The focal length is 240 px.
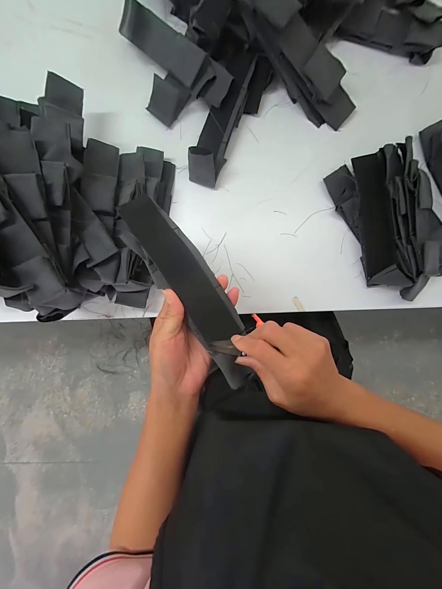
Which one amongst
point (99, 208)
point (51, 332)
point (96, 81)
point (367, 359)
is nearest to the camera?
point (99, 208)

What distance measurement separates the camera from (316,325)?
456 millimetres

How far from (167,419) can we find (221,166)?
1.189ft

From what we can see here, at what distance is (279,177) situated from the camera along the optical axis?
1.287ft

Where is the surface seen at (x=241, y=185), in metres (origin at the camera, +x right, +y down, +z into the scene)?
(0.034, -0.178, 0.394)

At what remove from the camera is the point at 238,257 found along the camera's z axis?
40.0 cm

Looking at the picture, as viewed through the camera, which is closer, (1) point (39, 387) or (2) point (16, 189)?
(2) point (16, 189)

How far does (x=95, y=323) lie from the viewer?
119.7 centimetres

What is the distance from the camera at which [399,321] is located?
1131 millimetres

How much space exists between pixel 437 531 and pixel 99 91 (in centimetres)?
64.0

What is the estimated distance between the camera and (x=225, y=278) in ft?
0.830

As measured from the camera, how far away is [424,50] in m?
0.361

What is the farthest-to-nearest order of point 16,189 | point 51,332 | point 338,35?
point 51,332 → point 338,35 → point 16,189

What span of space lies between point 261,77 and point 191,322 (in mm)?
391

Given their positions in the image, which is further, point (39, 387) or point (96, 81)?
point (39, 387)

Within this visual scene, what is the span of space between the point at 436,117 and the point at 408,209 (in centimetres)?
17.0

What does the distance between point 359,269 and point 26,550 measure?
2.429 m

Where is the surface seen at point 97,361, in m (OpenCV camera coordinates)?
(-0.644, 0.348, 1.259)

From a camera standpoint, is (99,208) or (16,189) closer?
(16,189)

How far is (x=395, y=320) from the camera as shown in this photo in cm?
113.2

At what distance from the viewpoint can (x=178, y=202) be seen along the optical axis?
1.312 ft

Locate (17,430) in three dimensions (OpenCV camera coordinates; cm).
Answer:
(-113.9, 76.1, 135.3)

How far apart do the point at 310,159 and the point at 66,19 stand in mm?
467
